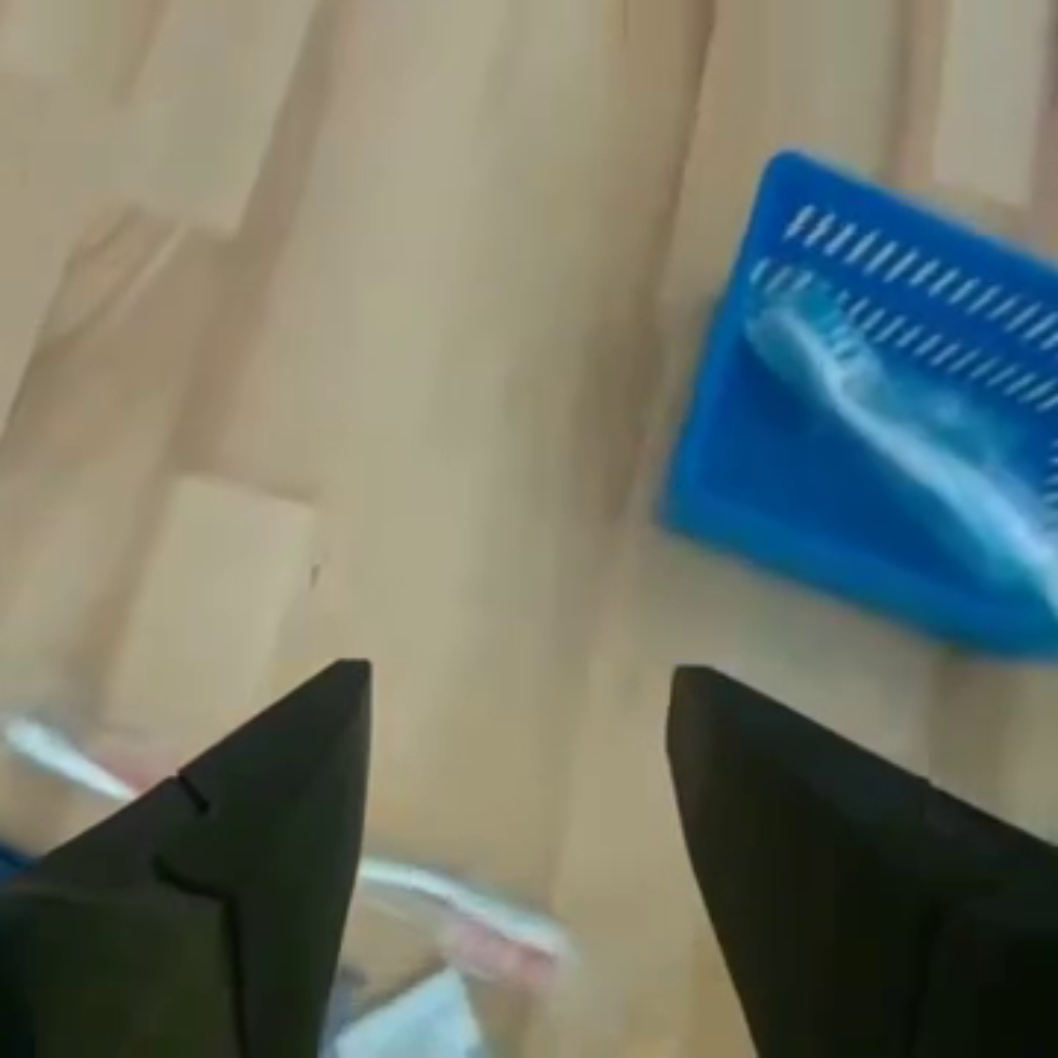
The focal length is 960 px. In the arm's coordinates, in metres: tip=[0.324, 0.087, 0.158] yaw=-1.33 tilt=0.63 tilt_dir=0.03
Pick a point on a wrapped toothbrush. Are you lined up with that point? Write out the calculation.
Wrapped toothbrush: at (404, 894)
Where the gripper would land if lowered straight down: (399, 748)
Offset right in the picture ≈ 0.002 m
Offset up in the picture ≈ -0.040 m
Picture right, in the arm's axes = (cos(yaw), sin(yaw)) = (cos(-1.33), sin(-1.33)) = (0.238, -0.971)
Picture up, in the arm's axes = (-sin(yaw), cos(yaw)) = (0.971, 0.238)
Move = offset right × picture right + offset up × picture up = 0.002 × (0.238, -0.971) + (-0.040) × (0.971, 0.238) = (-0.038, -0.011) m
Goal = tip + move = (0.324, 0.087) + (-0.038, -0.011) = (0.286, 0.076) m
Length of the move = √((-0.038)² + (-0.011)²) = 0.040 m
Lined up (within 0.02 m)? 0.040 ≥ 0.02, so no
